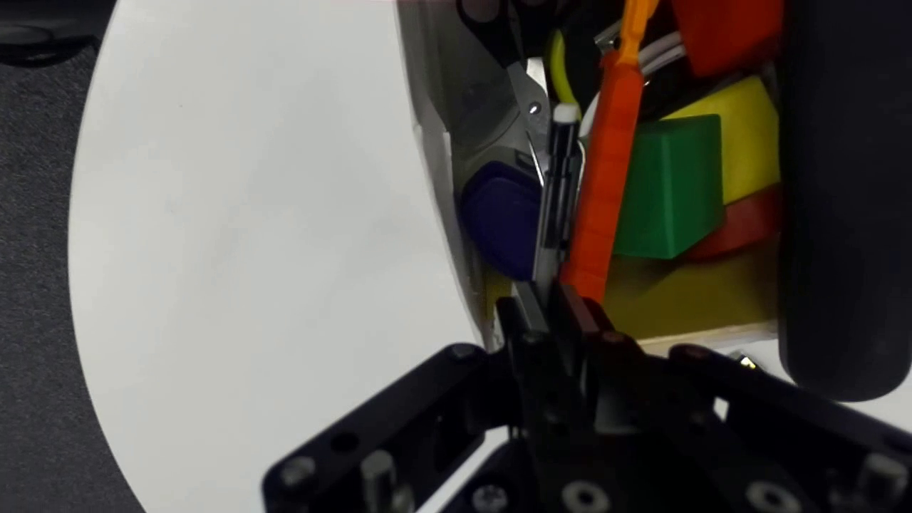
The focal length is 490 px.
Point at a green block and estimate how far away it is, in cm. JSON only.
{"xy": [672, 209], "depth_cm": 18.8}
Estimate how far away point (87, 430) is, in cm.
156.3
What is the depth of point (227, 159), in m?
0.302
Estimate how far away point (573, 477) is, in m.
0.074
